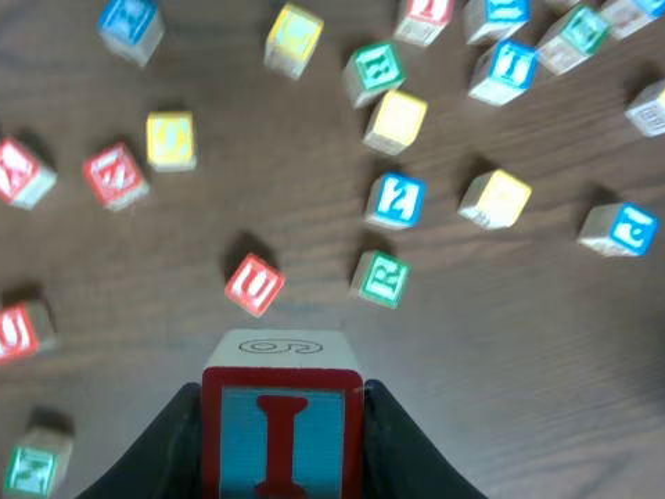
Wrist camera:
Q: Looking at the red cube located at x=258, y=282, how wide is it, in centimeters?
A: Approximately 3.1 cm.
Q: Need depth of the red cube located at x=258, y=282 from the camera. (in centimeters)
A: I'd estimate 30.1 cm.
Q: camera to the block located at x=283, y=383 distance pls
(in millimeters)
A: Maybe 81 mm.
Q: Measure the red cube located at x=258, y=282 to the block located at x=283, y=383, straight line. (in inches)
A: Looks like 8.7 in.
